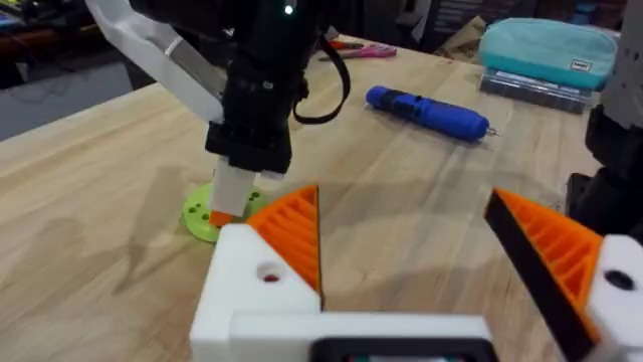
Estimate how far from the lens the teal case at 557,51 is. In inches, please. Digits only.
27.1
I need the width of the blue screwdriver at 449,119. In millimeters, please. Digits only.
43
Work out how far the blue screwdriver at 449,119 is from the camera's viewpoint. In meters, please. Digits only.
0.567
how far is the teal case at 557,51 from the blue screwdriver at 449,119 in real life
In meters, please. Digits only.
0.313
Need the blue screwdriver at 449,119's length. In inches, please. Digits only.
9.0
